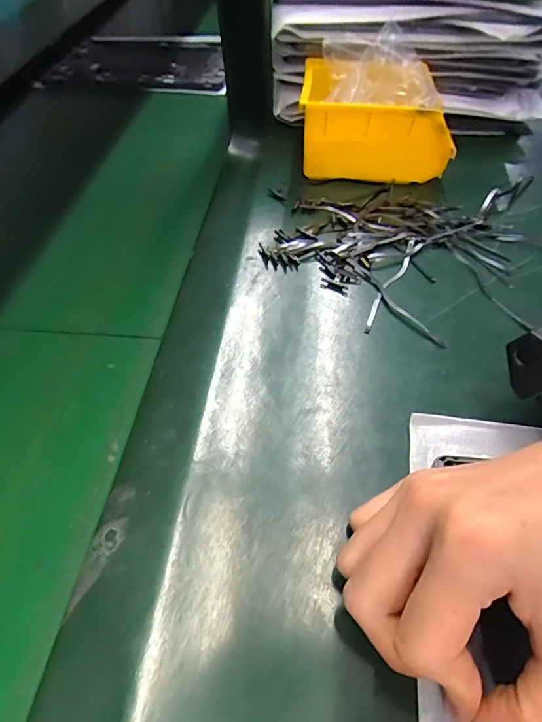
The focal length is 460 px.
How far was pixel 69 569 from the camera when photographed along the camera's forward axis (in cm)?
22.6

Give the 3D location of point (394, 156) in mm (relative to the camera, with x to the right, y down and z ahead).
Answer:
(112, -185, 415)

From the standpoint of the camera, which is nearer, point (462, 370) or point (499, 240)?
point (462, 370)

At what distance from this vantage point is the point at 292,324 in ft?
1.060

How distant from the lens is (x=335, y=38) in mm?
411

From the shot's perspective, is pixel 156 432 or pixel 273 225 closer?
pixel 156 432

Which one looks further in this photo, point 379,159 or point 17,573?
point 379,159

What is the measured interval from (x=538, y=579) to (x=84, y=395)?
0.842ft

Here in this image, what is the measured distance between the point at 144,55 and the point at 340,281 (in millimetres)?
559

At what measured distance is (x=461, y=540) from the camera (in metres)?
0.155

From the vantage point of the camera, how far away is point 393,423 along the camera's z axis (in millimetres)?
273

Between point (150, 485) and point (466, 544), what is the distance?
0.511 ft

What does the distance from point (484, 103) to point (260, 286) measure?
33.9 centimetres

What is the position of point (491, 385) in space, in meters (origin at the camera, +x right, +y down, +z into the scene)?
(0.138, 0.015, 0.286)

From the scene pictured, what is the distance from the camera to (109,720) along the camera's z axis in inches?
7.04

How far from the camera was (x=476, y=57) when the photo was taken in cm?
45.8

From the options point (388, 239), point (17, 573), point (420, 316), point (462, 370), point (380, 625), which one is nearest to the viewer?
point (380, 625)

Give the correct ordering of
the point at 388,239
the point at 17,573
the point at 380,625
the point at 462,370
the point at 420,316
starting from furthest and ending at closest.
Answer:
the point at 388,239
the point at 420,316
the point at 462,370
the point at 17,573
the point at 380,625

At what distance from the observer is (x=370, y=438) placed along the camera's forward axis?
0.874ft

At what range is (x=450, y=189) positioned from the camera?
0.543 meters

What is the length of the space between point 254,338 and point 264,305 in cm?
3.2

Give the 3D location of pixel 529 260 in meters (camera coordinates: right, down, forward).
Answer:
(0.207, -0.080, 0.367)

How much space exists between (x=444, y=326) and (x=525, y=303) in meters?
0.068
